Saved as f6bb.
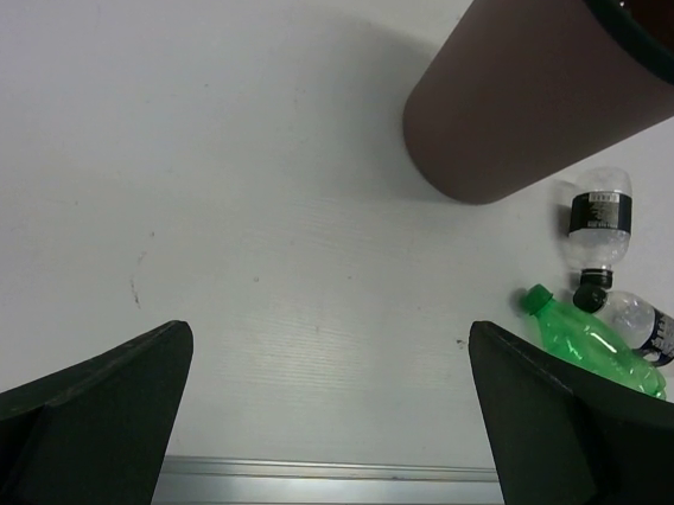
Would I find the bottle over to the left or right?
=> Right.
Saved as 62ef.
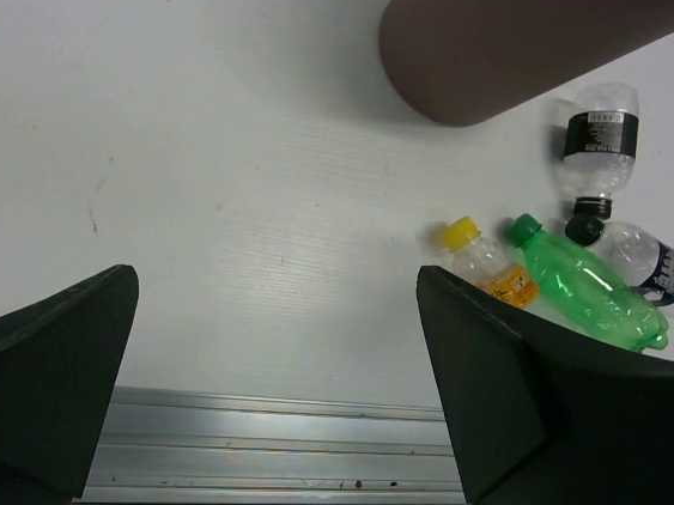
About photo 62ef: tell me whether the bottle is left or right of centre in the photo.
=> Right.
